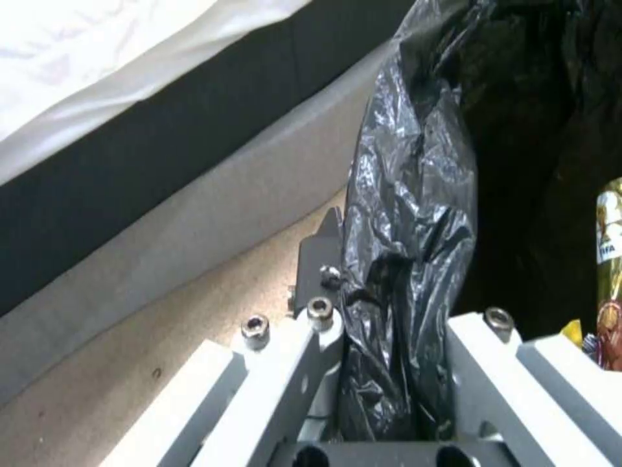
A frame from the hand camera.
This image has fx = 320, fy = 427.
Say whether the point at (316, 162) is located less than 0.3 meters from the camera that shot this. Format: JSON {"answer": false}
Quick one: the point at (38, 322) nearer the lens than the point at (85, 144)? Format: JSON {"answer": false}
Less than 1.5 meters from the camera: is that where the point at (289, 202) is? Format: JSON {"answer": true}
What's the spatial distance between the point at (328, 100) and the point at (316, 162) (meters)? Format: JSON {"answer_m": 0.096}
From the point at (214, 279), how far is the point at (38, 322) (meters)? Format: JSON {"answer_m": 0.285}
